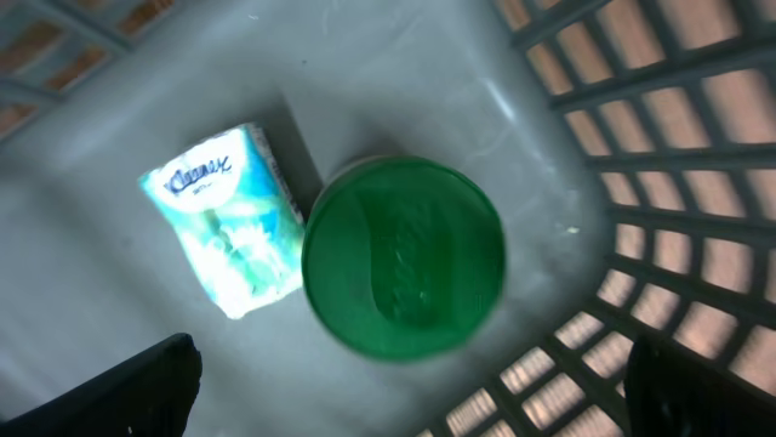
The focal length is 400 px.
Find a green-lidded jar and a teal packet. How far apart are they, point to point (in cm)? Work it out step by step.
Green-lidded jar: at (403, 254), depth ≈ 12.0 cm
Teal packet: at (216, 189), depth ≈ 16.4 cm
Gap in the image plane ≈ 8.0 cm
Depth gap = 16.4 - 12.0 = 4.4 cm
Distance = √(gap in the image plane² + depth gap²) = √(8.0² + 4.4²) = 9.1 cm
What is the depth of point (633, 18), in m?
0.126
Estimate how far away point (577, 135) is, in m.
0.187
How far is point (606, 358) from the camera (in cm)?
17.7
